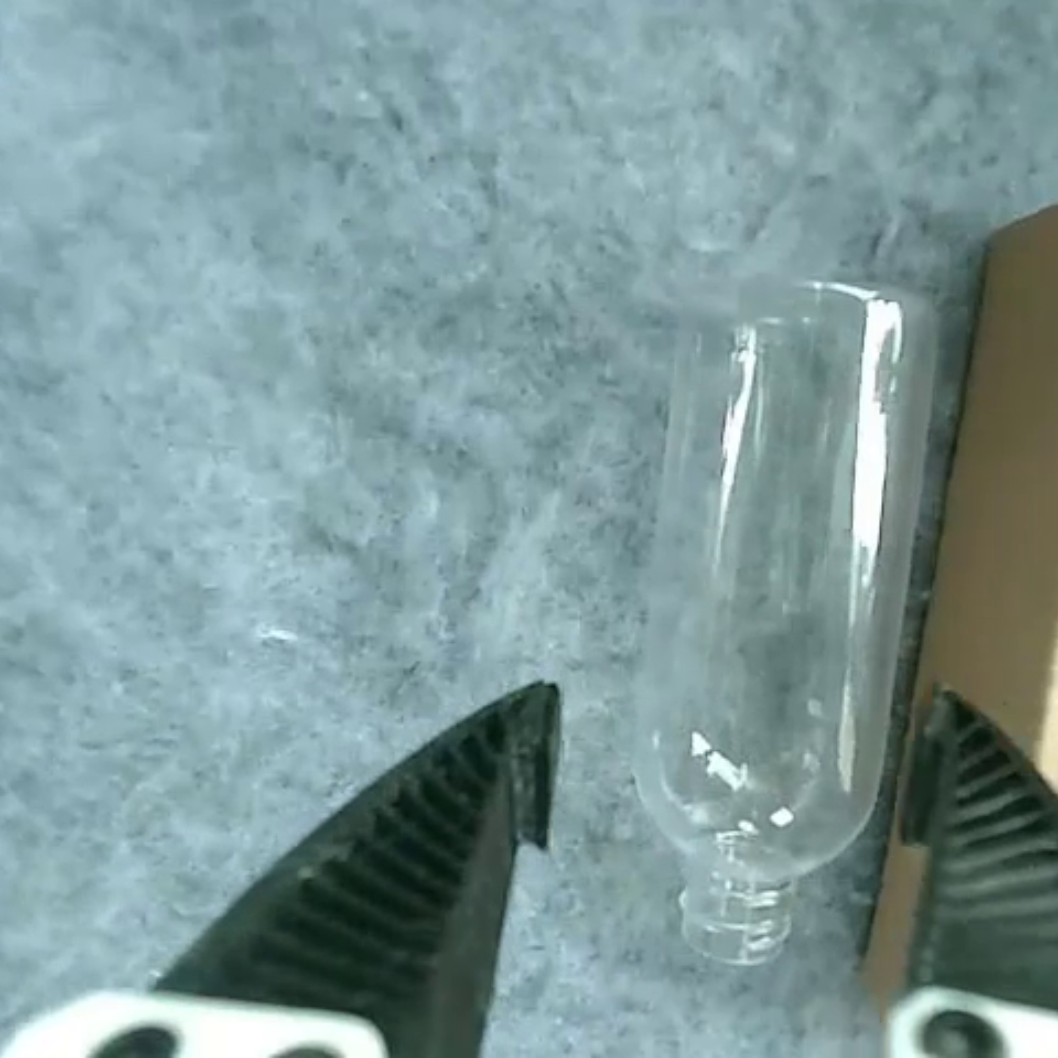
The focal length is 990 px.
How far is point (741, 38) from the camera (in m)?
0.18
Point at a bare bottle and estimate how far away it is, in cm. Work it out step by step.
Pixel: (781, 574)
Opposite edges: (729, 961), (818, 282)
Size in the image = sqrt((818 - 729)^2 + (961 - 282)^2) = 685 px
True size: about 13.0 cm
Depth = focal length * true size / size in the image = 990 * 13.0 / 685 = 18.8 cm
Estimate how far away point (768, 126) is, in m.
0.18
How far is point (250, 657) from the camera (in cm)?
16.5
